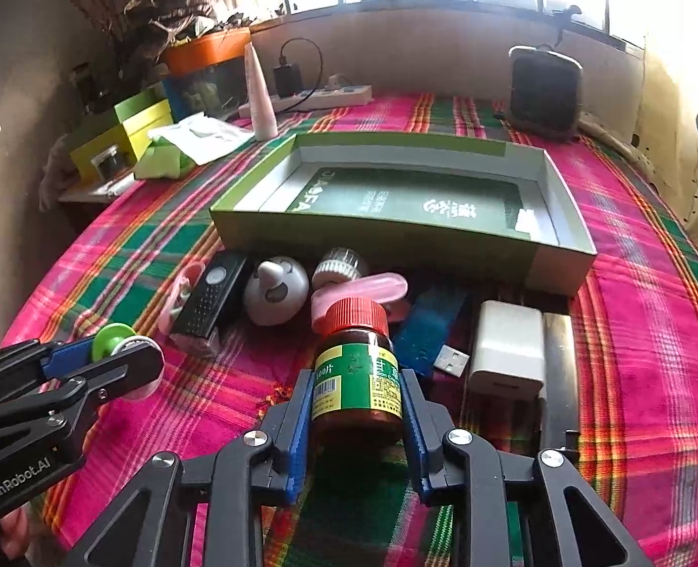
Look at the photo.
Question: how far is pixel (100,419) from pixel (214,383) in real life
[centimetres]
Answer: I get 8.7 cm.

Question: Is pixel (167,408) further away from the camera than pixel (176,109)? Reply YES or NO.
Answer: NO

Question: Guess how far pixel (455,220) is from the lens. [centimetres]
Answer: Estimated at 20.9 cm.

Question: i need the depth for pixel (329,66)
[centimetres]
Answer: I'd estimate 57.8 cm.

